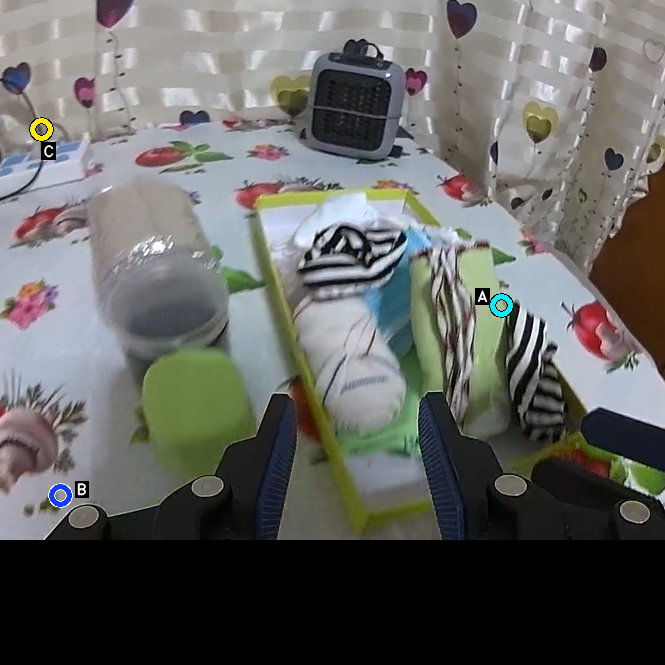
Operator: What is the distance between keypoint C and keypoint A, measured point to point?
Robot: Close to 63.7 cm.
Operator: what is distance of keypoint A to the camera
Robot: 22.3 cm.
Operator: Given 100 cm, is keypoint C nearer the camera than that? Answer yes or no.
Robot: Yes.
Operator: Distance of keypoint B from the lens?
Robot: Estimated at 17.2 cm.
